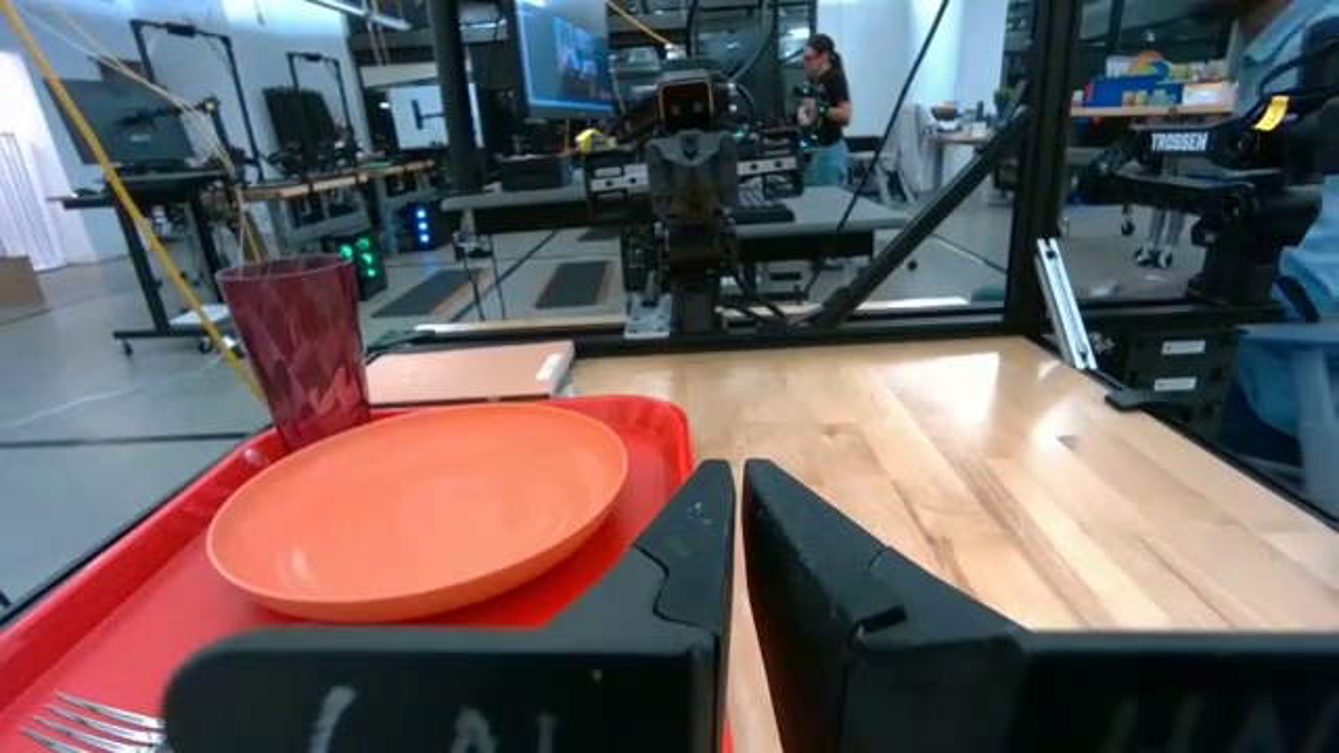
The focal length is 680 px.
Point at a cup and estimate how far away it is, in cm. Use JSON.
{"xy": [289, 295], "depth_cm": 46.5}
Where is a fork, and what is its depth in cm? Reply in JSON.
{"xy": [80, 712], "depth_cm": 32.3}
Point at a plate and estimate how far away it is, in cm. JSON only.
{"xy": [406, 519], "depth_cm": 45.8}
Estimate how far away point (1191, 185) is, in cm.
80.8
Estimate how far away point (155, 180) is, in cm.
377.4
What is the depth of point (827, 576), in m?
0.068
